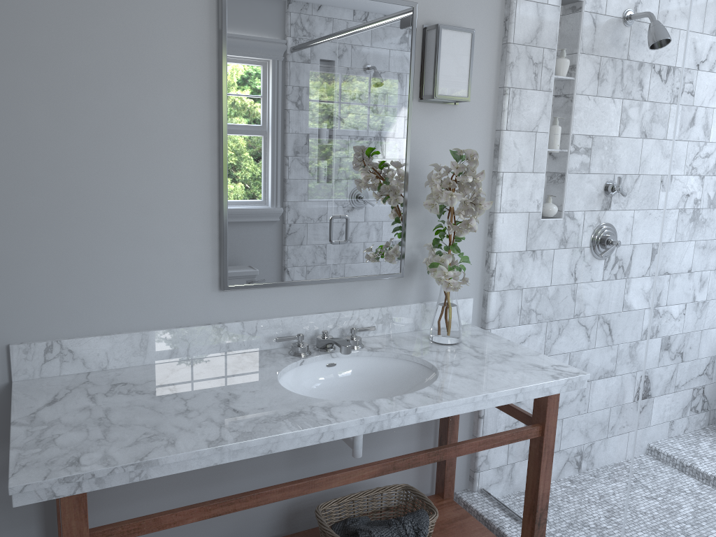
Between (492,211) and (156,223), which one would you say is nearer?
(156,223)

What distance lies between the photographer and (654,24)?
5176 millimetres

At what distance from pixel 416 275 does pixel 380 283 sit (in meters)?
0.16

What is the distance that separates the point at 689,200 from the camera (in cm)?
485

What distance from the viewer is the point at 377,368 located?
217 centimetres

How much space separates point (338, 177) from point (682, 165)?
12.8ft

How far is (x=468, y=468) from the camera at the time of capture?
8.94ft

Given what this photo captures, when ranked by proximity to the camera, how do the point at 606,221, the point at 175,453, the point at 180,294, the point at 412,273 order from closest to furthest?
the point at 175,453, the point at 180,294, the point at 412,273, the point at 606,221

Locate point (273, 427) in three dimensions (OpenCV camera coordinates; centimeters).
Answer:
(-21, 40, 155)

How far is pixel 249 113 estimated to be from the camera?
6.41ft

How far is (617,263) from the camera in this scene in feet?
15.6

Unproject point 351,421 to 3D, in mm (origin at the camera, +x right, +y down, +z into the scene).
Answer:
(-17, 399, 1611)

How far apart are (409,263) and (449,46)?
0.79 metres

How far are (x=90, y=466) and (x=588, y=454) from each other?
3962 millimetres

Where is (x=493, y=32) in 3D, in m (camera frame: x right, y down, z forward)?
(0.52, -0.90, 2.36)

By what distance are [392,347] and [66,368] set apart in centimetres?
106

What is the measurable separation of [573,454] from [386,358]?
9.68 feet

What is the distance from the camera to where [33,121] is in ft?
5.59

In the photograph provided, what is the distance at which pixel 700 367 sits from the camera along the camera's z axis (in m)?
4.53

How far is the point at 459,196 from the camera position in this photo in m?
2.00

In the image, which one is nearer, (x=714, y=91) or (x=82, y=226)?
(x=82, y=226)

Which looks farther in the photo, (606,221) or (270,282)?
(606,221)

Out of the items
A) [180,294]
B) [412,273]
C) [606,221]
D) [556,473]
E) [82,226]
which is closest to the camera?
[82,226]
